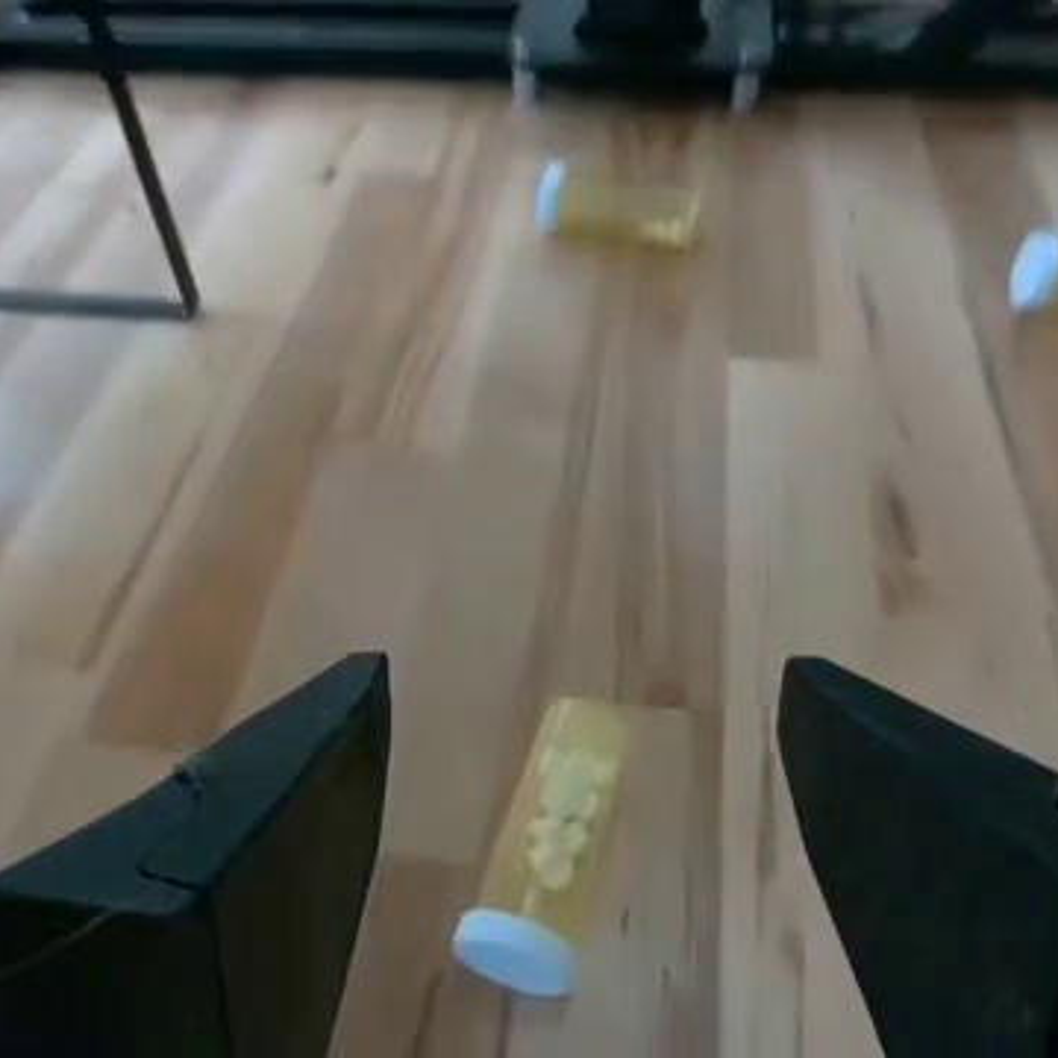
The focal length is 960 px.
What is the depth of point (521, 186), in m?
0.417
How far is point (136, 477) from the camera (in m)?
0.313
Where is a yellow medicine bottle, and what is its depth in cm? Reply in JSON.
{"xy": [586, 207], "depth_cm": 39.0}
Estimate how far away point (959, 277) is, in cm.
36.3
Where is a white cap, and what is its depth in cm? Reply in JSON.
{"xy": [506, 950], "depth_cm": 19.6}
